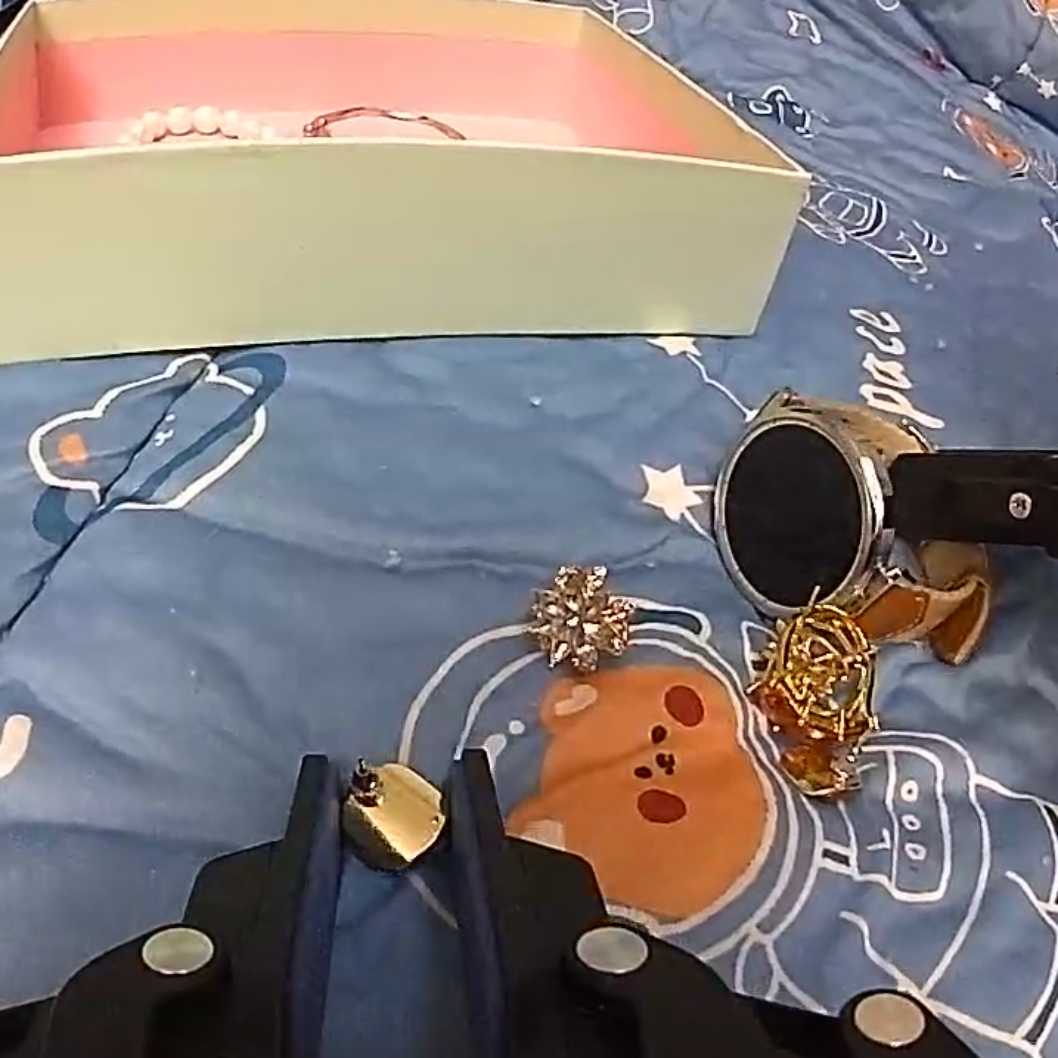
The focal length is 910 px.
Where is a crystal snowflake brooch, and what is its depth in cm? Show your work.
Pixel: (580, 617)
Endpoints: (549, 583), (612, 659)
Apparent span = √((612 − 549)² + (659 − 583)²) = 99 px
Real span ≈ 1.6 cm
Distance = focal length × real span ÷ apparent span = 910 × 1.6 ÷ 99 = 14.7 cm
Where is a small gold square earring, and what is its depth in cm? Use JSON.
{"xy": [393, 825], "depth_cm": 11.5}
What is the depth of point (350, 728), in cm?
13.0
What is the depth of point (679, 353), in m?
0.211
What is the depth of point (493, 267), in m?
0.192
